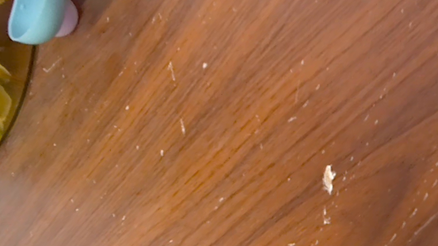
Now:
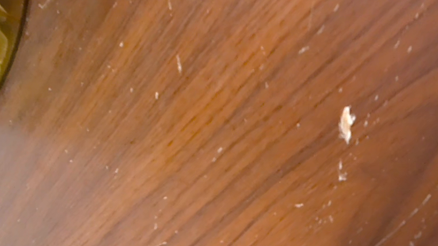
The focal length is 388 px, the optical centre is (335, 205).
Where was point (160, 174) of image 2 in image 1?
[166, 220]
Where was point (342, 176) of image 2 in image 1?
[326, 220]
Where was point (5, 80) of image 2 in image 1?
[7, 135]
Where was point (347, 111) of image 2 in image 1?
[329, 168]
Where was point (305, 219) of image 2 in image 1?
out of view
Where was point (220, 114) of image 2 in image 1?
[221, 169]
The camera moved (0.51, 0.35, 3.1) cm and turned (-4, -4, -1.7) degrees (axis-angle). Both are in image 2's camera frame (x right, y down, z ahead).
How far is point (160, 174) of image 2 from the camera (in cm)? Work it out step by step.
Same point in image 1: (166, 220)
Lens distortion: small
Corrected for the turn = (166, 220) rotated by (4, 4, 1.7) degrees = (197, 188)
Parallax in x = 197 - 160 = 37 px
Pixels from centre = 197 - 335 = -138 px
Depth = (focal length * move right - pixels from centre * move ahead) / parallax = (388 * 0.51 - (-138) * 3.1) / 37 = (197.88 - (-427.8)) / 37 = 625.68 / 37 = 16.9 cm
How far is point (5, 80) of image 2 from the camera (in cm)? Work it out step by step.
Same point in image 1: (7, 135)
Lens distortion: small, but non-square pixels can throw off triangulation
Estimated depth: about 25.2 cm
